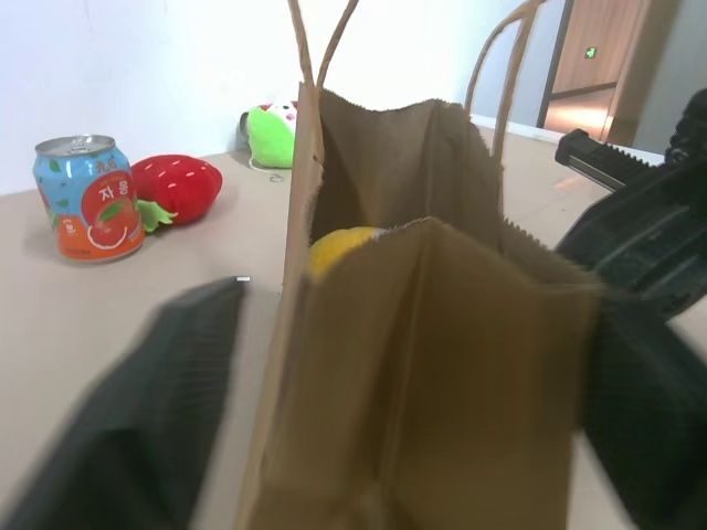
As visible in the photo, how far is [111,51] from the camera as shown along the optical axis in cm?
47.4

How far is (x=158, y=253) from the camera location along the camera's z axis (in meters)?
0.37

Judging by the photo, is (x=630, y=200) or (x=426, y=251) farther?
(x=630, y=200)

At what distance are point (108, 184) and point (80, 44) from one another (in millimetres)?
234

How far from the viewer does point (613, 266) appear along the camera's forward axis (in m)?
0.11

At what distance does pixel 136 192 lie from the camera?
1.239 ft

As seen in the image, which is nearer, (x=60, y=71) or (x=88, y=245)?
(x=88, y=245)

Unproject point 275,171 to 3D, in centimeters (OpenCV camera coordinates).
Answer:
(-9.5, -12.1, 55.0)

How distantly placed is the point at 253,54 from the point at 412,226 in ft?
1.94

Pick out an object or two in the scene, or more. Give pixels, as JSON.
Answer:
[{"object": "paper bag", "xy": [442, 364]}, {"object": "yellow plush toy", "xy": [344, 244]}]

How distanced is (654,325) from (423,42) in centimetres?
85.1

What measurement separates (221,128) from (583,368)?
1.961ft

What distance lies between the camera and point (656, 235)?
11.0 cm

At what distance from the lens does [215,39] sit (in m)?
0.55

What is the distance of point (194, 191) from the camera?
397 millimetres

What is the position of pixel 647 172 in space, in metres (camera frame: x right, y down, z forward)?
(0.085, -0.027, 0.122)

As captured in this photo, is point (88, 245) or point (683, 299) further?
point (88, 245)

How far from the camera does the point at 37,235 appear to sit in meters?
0.38
